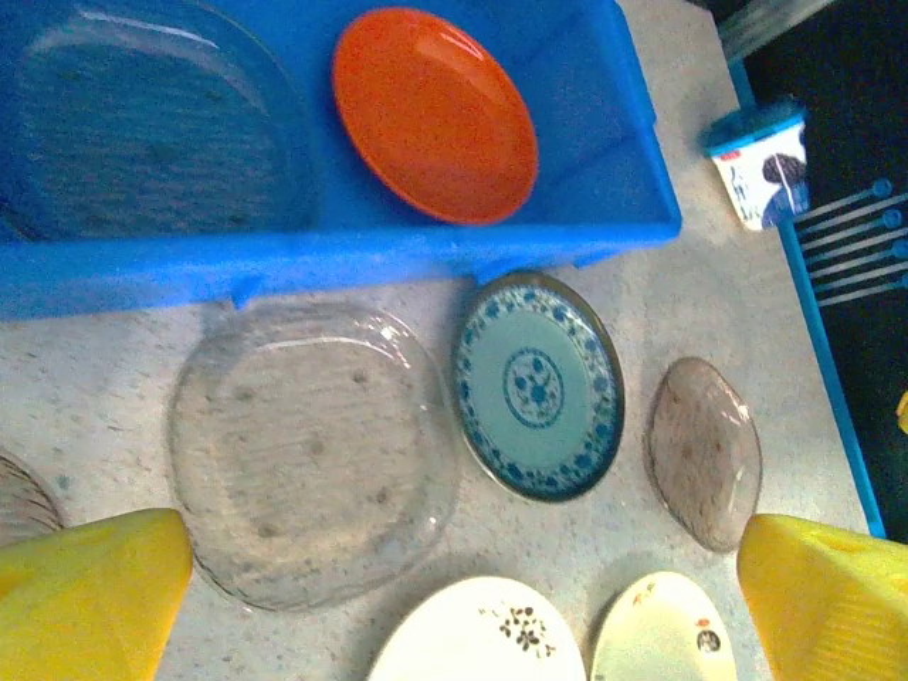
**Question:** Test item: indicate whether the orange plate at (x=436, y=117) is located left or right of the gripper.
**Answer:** left

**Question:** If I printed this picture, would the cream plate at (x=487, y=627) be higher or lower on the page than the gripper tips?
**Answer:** lower

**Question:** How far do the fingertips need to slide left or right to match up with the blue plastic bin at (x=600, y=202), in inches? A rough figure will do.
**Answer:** right by 4 in

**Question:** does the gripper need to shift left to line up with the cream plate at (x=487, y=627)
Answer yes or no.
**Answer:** no

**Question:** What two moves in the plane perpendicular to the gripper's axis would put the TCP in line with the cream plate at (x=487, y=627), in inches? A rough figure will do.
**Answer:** right by 1 in and down by 8 in

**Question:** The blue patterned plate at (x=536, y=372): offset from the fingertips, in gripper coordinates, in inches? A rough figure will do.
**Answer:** right by 2 in, down by 5 in and forward by 10 in

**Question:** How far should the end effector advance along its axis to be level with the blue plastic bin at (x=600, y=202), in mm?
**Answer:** 312 mm

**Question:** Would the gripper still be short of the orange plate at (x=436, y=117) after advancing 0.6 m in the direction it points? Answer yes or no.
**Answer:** no

